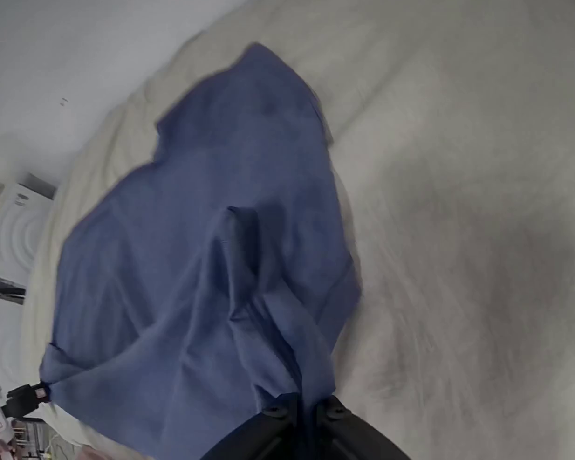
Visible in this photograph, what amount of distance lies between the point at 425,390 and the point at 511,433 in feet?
0.183

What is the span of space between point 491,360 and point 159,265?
263 mm

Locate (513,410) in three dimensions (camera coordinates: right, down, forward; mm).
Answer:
(110, 81, 74)

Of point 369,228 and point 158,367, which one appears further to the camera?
point 158,367

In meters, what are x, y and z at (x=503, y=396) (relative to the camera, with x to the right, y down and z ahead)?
(0.104, 0.075, 0.079)

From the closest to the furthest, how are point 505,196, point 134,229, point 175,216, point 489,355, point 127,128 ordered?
point 489,355
point 505,196
point 175,216
point 134,229
point 127,128

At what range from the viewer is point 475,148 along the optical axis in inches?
5.35

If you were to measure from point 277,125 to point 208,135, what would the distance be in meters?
0.089

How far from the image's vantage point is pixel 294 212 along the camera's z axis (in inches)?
6.80

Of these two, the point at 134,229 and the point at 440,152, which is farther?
the point at 134,229

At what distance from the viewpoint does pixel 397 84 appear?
18.3 cm

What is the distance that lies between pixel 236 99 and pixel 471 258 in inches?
10.61

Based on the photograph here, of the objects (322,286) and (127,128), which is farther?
(127,128)

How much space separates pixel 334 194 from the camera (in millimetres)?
169

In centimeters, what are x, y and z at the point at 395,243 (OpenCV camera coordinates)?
(6.0, 0.6, 14.0)

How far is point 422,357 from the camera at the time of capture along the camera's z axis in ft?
0.354

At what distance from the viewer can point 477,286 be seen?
10.8 cm

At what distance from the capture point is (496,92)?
0.138 meters

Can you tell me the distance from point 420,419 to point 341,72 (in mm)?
279

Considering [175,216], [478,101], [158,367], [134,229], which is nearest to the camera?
[478,101]

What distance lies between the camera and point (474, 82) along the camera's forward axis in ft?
0.493

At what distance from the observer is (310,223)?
16.5 cm

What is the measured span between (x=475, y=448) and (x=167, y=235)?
28.7 centimetres
